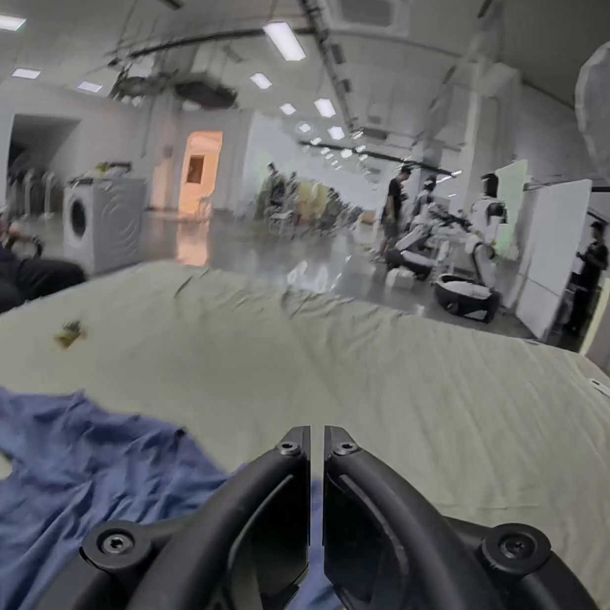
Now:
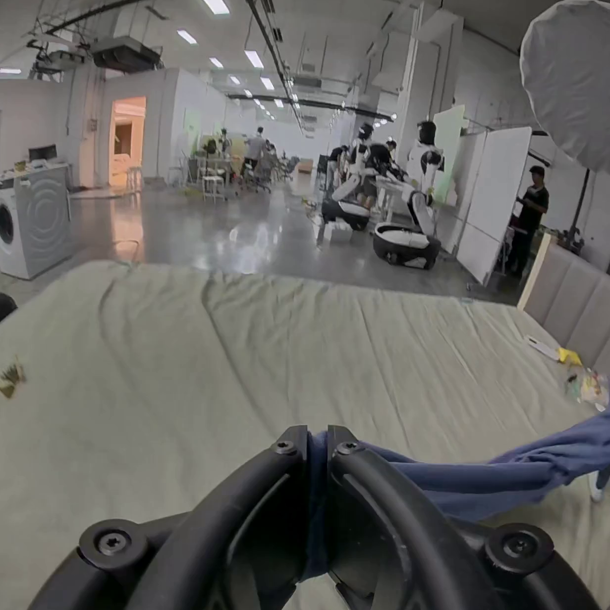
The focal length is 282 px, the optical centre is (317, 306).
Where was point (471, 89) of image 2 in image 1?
[529, 145]
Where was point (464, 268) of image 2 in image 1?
[522, 324]
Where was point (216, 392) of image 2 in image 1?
[296, 382]
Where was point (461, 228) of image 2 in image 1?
[521, 283]
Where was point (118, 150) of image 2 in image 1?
[190, 179]
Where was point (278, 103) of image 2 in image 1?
[346, 153]
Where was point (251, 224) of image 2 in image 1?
[314, 263]
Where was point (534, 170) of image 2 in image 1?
[594, 225]
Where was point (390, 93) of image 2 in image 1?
[452, 149]
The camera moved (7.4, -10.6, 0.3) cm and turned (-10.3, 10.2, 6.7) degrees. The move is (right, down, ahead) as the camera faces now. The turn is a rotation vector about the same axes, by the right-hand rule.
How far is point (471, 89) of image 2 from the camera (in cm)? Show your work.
Same point in image 1: (529, 145)
Lens distortion: too large to triangulate
Depth by eye ≈ 465.2 cm
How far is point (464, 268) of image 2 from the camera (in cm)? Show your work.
Same point in image 1: (522, 324)
Lens distortion: too large to triangulate
Depth by eye ≈ 322.5 cm
